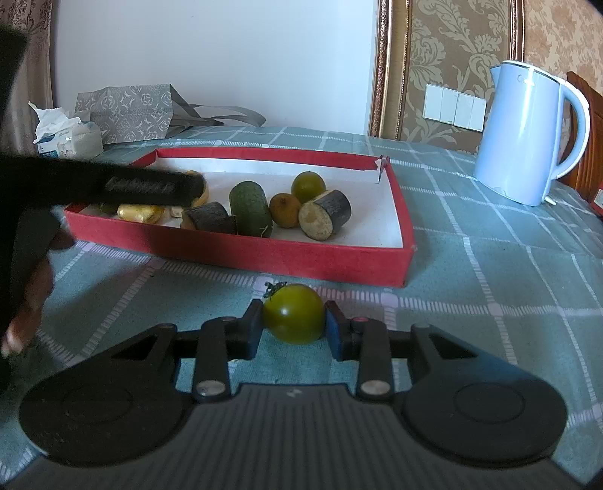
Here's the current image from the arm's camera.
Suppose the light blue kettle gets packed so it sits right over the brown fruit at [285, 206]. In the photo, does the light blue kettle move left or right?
Left.
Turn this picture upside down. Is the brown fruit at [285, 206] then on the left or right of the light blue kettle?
Right.
